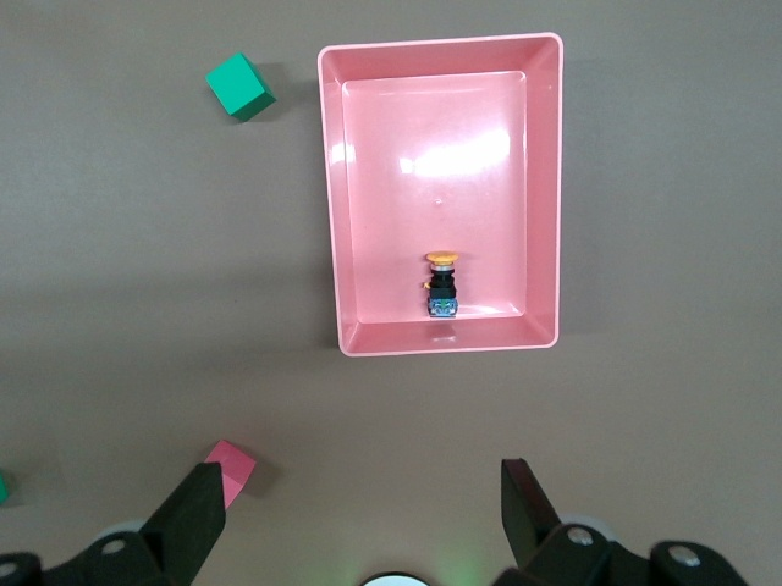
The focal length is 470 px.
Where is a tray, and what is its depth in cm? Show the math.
Position in the image: (334, 195)
Endpoints: (439, 40), (454, 351)
Apparent span = sqrt((454 - 439)^2 + (351 - 40)^2) = 311 px
Actual span: about 32.6 cm
Distance = focal length * actual span / apparent span = 470 * 32.6 / 311 = 49.3 cm
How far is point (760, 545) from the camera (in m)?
0.678
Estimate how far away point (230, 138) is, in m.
0.574
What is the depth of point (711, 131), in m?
0.559
